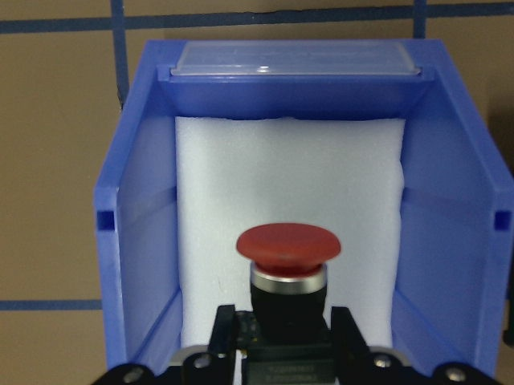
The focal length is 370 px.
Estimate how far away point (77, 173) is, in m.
0.31
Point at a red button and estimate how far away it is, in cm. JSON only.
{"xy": [284, 249], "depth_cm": 13.4}
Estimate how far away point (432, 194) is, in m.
0.24
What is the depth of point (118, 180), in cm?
18.2
